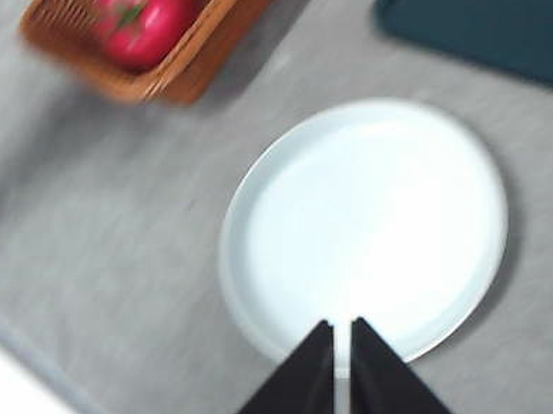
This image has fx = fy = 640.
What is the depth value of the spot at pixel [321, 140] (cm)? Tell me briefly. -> Estimated at 45.3 cm.
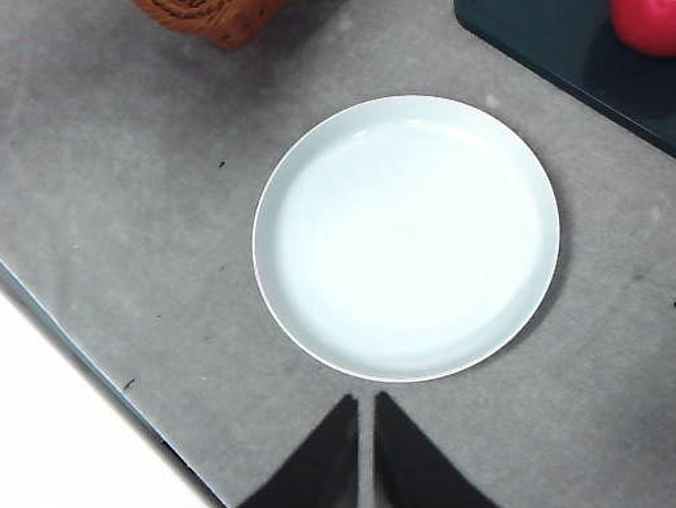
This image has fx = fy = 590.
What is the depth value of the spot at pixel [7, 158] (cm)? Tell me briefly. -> Estimated at 45.7 cm.
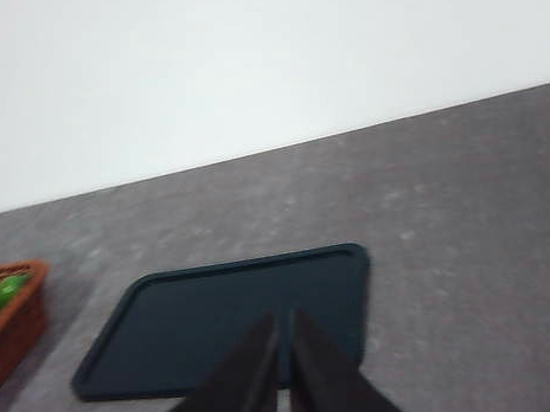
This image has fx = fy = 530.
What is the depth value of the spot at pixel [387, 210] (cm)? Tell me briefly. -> Estimated at 56.4 cm.
